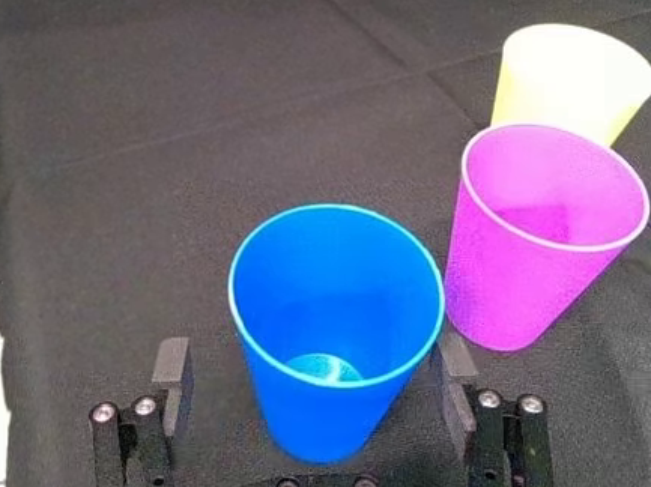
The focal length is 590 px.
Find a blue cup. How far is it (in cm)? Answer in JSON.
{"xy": [336, 296], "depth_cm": 22.4}
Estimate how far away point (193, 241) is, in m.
0.291
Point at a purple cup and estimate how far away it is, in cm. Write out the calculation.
Location: (554, 203)
Edges: (532, 341), (563, 132)
Span in the image = √((563 − 532)² + (341 − 132)²) = 211 px
Actual span ≈ 8.6 cm
Distance from the camera = focal length × actual span ÷ span in the image = 590 × 8.6 ÷ 211 = 24.0 cm
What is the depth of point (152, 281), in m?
0.273
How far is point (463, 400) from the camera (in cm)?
15.3
